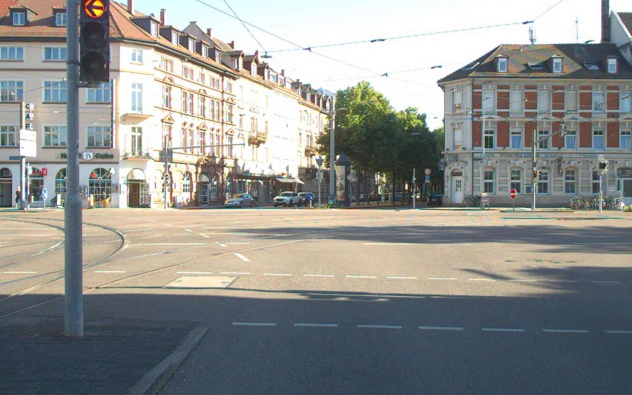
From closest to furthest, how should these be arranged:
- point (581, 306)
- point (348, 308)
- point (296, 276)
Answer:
point (348, 308), point (581, 306), point (296, 276)

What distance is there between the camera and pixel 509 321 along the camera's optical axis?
24.3ft

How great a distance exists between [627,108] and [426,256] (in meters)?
51.6

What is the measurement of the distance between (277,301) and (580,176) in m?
54.7

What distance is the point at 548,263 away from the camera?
42.4ft

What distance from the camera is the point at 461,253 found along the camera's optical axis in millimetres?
14611

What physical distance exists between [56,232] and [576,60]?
52.6m

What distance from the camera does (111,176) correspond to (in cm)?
6292

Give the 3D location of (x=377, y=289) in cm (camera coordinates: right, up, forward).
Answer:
(91, -130, 951)

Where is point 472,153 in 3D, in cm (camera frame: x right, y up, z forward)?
(1418, 380, 5728)

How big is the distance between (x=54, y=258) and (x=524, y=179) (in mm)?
50524

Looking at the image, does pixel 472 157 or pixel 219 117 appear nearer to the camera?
pixel 472 157

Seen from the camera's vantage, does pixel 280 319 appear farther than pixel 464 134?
No

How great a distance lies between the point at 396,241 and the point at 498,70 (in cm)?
4431

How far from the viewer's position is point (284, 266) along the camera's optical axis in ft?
38.5

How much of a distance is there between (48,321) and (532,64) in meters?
57.9

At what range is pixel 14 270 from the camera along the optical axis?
11.1 metres

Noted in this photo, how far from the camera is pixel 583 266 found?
12.5 meters

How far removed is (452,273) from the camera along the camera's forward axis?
11.2 m

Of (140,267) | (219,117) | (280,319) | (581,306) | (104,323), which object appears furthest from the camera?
(219,117)

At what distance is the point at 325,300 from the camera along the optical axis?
8.44 m

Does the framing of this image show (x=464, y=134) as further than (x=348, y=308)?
Yes

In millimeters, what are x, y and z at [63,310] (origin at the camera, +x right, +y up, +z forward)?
(-2935, -1253, 7562)
